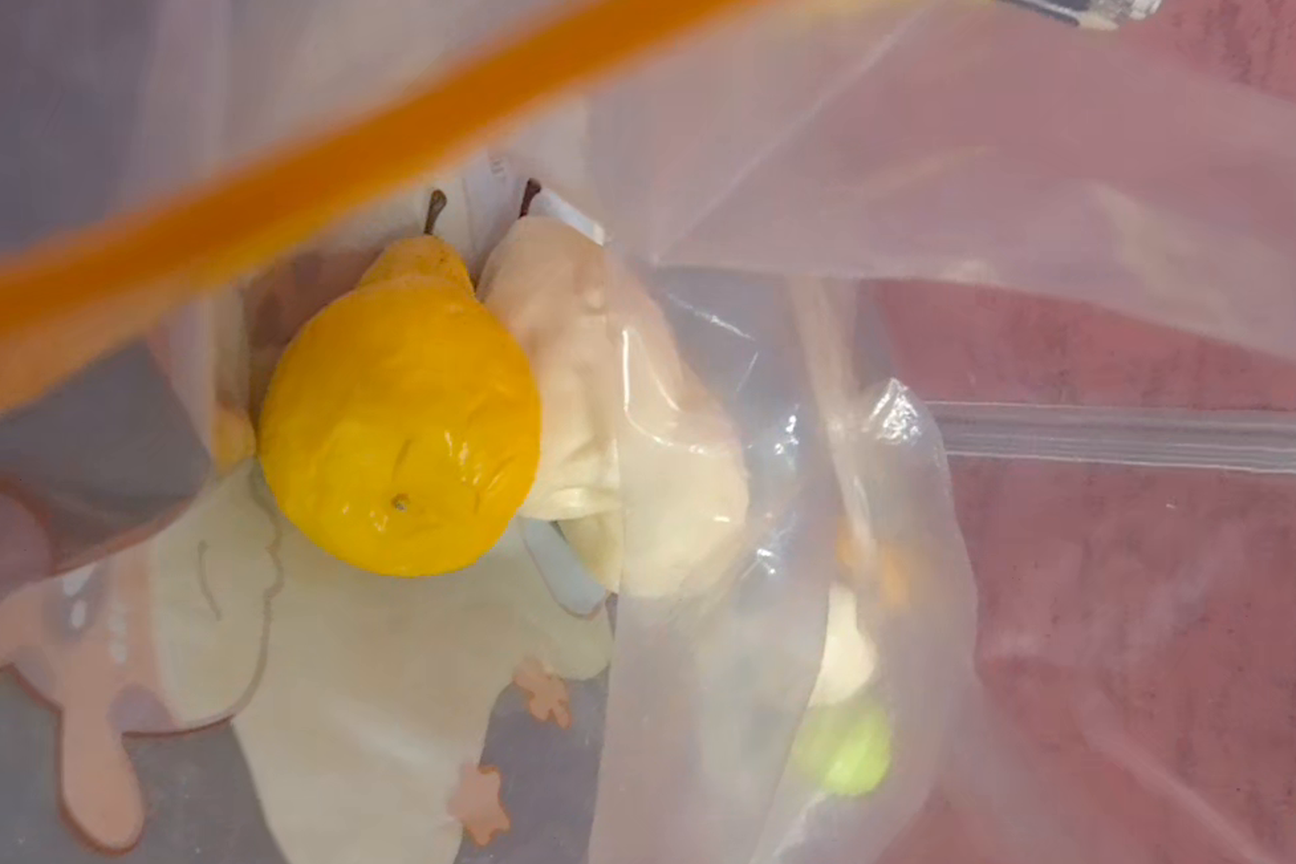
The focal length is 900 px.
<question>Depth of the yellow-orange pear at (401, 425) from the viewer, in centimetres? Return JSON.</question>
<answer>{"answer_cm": 20.8}</answer>
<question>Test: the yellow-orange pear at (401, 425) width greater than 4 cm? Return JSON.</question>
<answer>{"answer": true}</answer>
